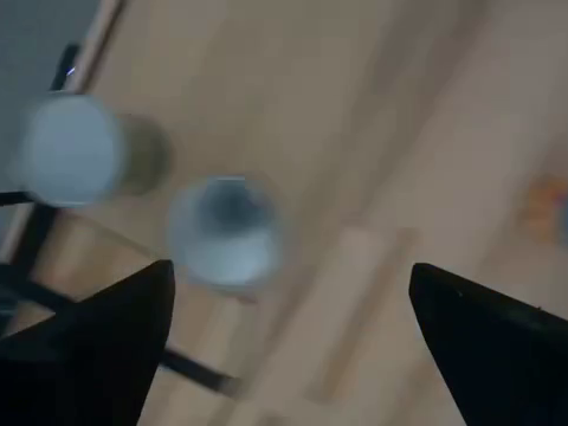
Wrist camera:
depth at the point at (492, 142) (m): 0.361
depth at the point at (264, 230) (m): 0.224
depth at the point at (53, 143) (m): 0.216
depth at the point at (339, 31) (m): 0.304
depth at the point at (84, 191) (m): 0.218
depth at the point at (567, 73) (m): 0.355
